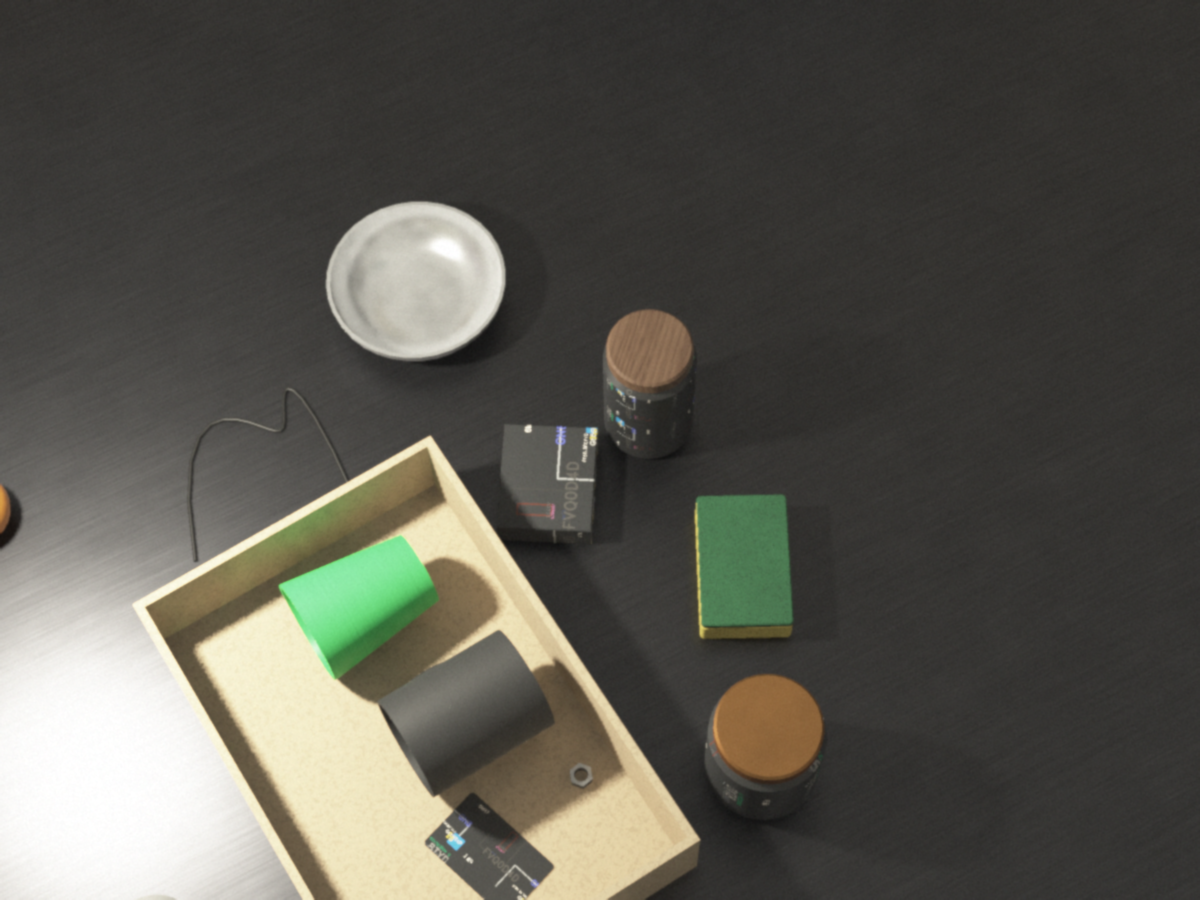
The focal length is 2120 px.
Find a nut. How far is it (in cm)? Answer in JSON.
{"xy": [576, 770], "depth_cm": 160.8}
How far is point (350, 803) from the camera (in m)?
1.604
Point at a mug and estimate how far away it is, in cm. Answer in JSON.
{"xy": [466, 712], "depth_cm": 153.9}
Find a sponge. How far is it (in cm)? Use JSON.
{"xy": [743, 566], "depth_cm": 165.3}
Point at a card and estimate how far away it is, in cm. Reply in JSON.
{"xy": [488, 852], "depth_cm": 158.6}
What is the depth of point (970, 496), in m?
1.709
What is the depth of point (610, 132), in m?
1.861
